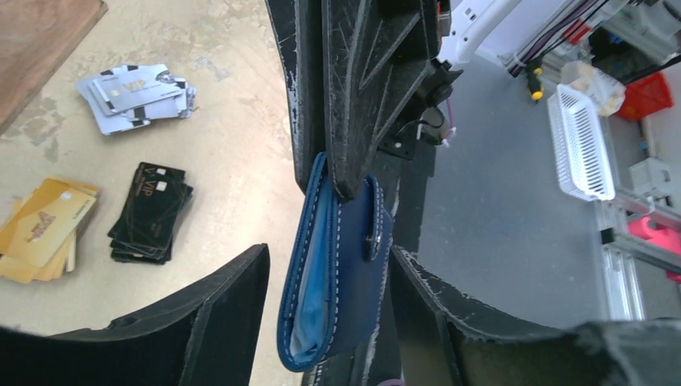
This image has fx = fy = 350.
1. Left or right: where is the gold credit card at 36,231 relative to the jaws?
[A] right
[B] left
B
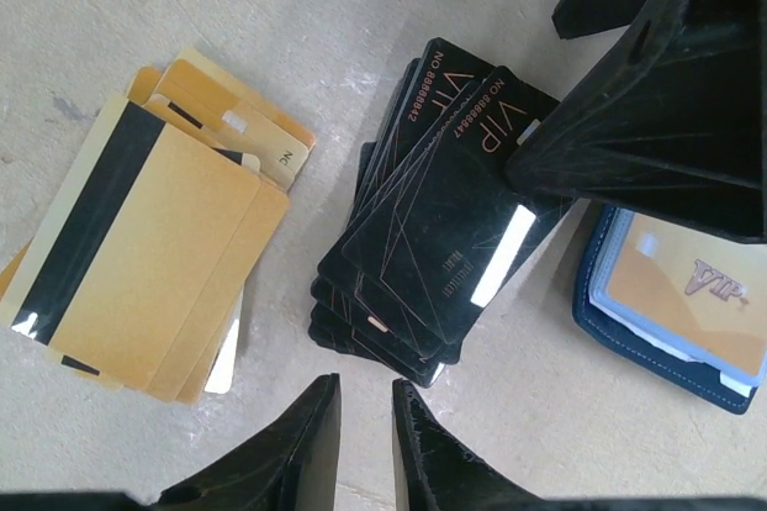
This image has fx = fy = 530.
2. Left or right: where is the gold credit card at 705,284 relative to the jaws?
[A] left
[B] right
B
